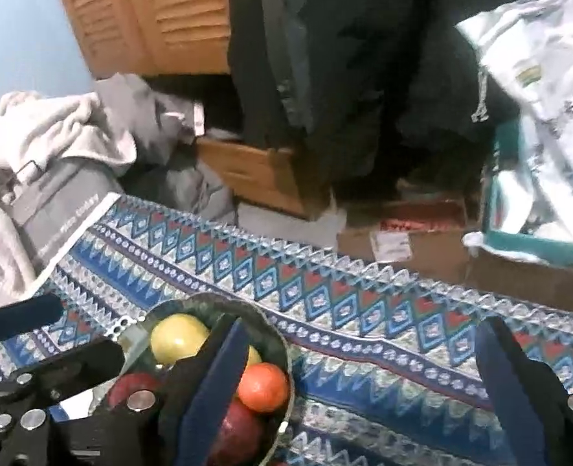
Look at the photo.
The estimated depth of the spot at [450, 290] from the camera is 390 mm.
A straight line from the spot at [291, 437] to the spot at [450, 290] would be 222 mm long.
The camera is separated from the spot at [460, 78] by 516 mm.
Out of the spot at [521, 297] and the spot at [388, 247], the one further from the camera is the spot at [388, 247].
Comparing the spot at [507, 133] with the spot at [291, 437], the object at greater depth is the spot at [507, 133].
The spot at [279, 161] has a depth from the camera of 934 mm.
